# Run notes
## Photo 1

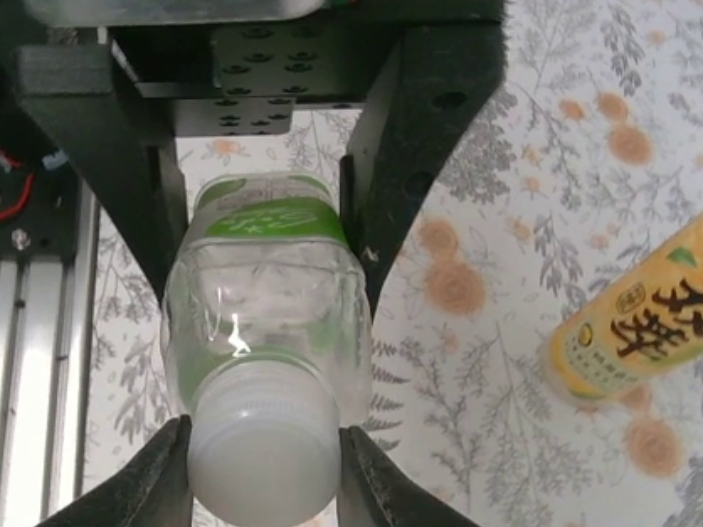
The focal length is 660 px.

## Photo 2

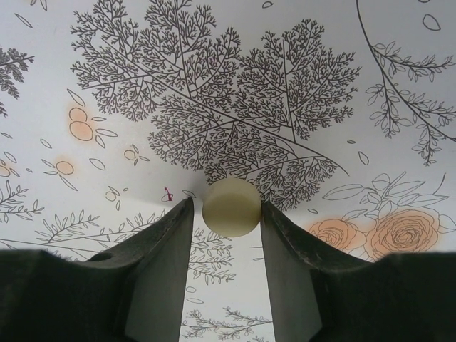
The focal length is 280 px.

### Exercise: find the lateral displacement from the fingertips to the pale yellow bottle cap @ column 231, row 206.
right 0.3 cm

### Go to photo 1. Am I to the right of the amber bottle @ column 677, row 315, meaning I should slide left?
no

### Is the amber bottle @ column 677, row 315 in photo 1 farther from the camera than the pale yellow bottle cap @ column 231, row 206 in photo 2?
yes

